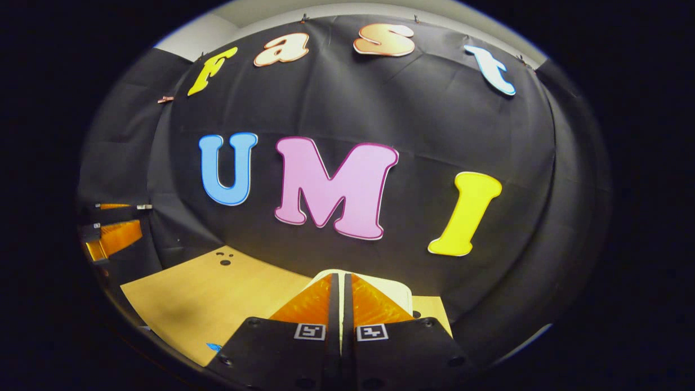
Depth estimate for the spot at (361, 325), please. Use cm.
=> 6.3 cm.
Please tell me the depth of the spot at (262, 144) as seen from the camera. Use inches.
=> 19.4 in.
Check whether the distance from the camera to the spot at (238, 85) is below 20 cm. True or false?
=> False.
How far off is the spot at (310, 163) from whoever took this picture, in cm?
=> 47.8 cm.
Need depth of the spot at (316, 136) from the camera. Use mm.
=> 457 mm.
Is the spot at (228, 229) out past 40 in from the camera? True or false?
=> False.
